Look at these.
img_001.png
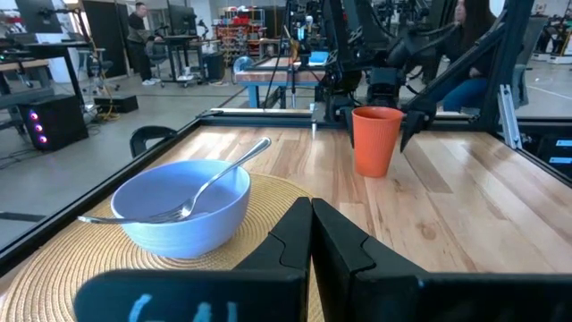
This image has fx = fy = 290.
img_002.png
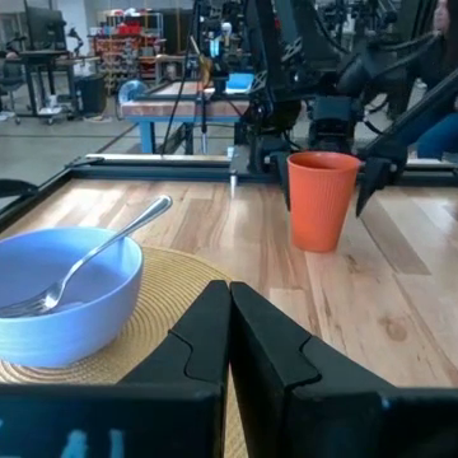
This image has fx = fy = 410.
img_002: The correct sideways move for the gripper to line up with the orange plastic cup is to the right.
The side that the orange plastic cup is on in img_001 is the right.
